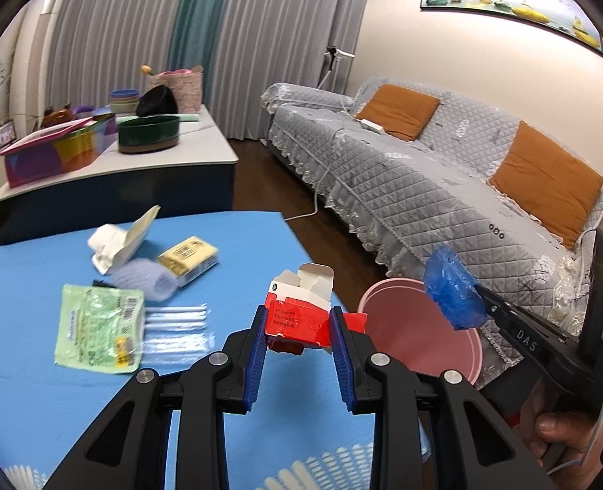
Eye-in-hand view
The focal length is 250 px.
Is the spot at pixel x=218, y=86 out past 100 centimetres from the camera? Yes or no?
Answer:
yes
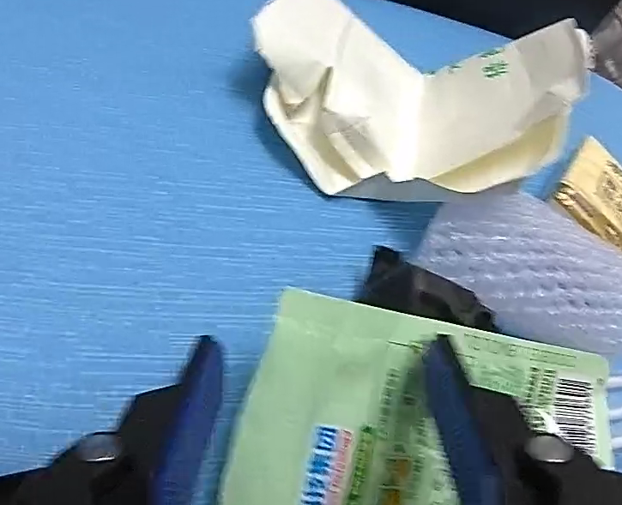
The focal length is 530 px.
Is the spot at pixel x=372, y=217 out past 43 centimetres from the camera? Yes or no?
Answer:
no
